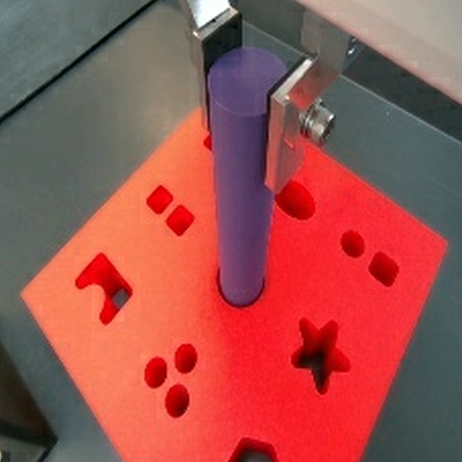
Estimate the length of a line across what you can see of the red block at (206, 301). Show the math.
Physical span ≈ 24.6 cm
Edge pixels: (68, 244), (391, 379)
Apparent span = sqrt((391 - 68)^2 + (379 - 244)^2) = 350 px
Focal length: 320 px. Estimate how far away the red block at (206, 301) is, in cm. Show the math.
Distance = focal length * physical span / apparent span = 320 * 24.6 / 350 = 22.5 cm
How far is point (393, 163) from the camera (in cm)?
34.0
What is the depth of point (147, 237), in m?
0.253
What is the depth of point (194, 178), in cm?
27.7
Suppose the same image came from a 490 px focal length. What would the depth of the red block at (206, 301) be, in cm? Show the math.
Distance = focal length * physical span / apparent span = 490 * 24.6 / 350 = 34.4 cm
